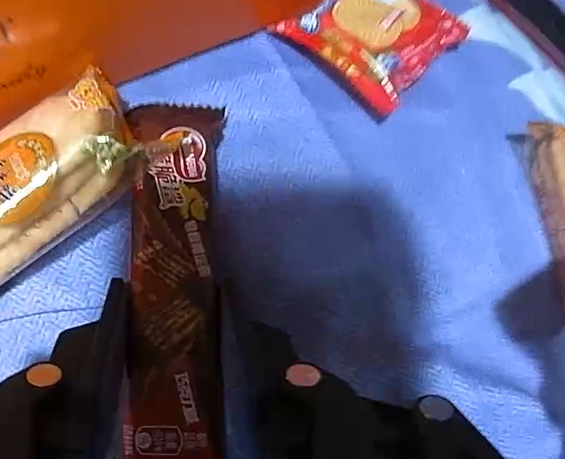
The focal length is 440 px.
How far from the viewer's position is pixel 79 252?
131mm

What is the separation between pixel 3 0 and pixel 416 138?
16.3cm

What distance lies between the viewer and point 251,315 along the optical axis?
14.0 cm

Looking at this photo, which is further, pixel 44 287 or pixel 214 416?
pixel 44 287

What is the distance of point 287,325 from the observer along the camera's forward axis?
14.1 cm

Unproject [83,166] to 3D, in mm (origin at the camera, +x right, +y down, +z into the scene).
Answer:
(-54, -17, 111)

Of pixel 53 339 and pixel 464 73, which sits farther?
pixel 464 73

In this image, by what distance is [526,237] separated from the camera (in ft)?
0.586

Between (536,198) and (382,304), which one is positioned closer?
(382,304)

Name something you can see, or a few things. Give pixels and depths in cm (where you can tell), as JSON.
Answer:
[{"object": "brown chocolate bar", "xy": [175, 286], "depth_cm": 12.1}, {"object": "blue patterned cloth", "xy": [322, 178], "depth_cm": 16.4}, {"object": "clear biscuit pack", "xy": [6, 207]}]

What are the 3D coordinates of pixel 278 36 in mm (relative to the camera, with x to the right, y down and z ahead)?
(1, -86, 186)

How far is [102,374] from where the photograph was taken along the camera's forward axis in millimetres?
79

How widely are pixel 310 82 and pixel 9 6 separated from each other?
12.3cm

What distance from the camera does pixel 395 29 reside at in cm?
17.6

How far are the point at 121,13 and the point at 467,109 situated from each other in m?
0.162

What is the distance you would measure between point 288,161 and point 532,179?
0.125 metres

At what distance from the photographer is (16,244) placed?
107 mm

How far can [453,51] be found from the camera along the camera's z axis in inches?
8.27
